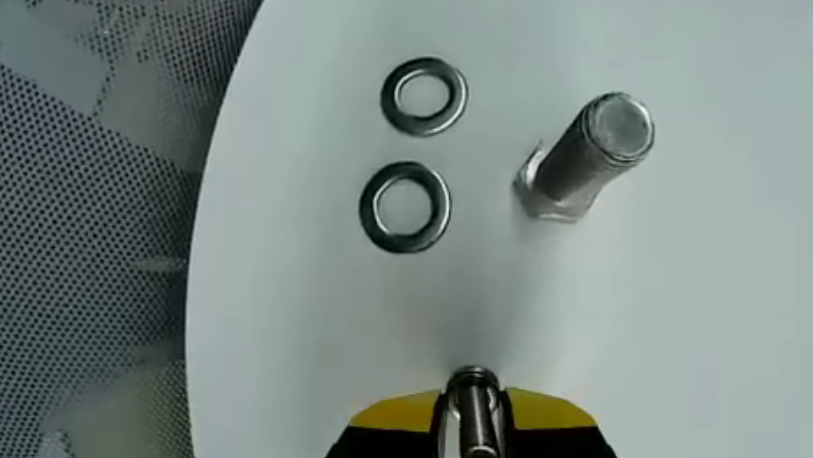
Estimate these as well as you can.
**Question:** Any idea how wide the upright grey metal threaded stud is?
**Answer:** approximately 0.7 inches

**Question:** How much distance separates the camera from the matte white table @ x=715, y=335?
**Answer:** approximately 5.3 inches

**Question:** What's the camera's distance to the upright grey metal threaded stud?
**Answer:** approximately 3.3 inches

